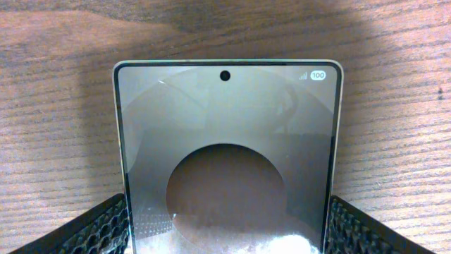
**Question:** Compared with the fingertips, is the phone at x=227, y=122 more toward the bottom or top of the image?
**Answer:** top

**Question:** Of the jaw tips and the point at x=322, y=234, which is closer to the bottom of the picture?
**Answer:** the point at x=322, y=234

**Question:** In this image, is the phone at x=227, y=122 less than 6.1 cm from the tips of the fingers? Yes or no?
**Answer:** yes

